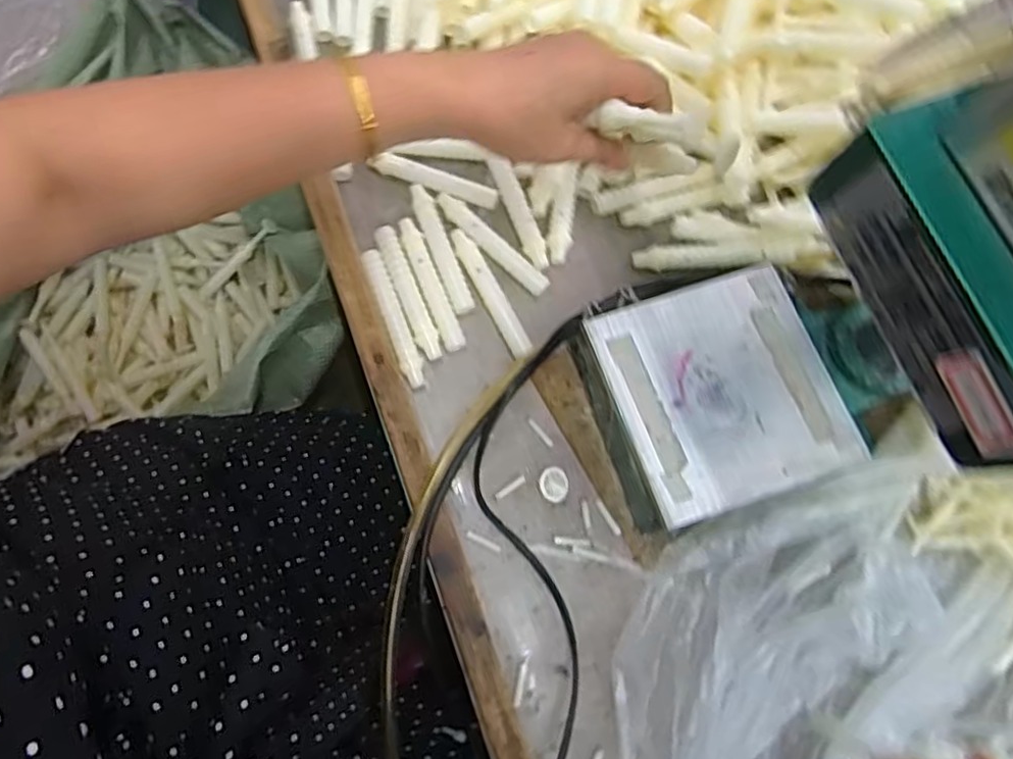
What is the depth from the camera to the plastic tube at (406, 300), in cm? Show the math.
Opposite edges: (380, 227), (436, 358)
Actual size across the line of sight ≈ 9.3 cm
Size in the image = √((436 - 380)² + (358 - 227)²) = 142 px
Focal length ≈ 690 px
Depth = focal length × actual size / size in the image = 690 × 9.3 / 142 = 45.2 cm
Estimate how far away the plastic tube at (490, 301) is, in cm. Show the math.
Opposite edges: (453, 228), (526, 355)
Actual size across the line of sight ≈ 9.5 cm
Size in the image = √((526 - 453)² + (355 - 228)²) = 146 px
Depth = focal length × actual size / size in the image = 690 × 9.5 / 146 = 44.9 cm
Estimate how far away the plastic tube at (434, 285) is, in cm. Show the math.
Opposite edges: (403, 219), (457, 350)
Actual size across the line of sight ≈ 9.3 cm
Size in the image = √((457 - 403)² + (350 - 219)²) = 142 px
Depth = focal length × actual size / size in the image = 690 × 9.3 / 142 = 45.2 cm
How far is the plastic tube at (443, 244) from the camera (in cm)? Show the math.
Opposite edges: (415, 185), (467, 314)
Actual size across the line of sight ≈ 9.2 cm
Size in the image = √((467 - 415)² + (314 - 185)²) = 139 px
Depth = focal length × actual size / size in the image = 690 × 9.2 / 139 = 45.7 cm
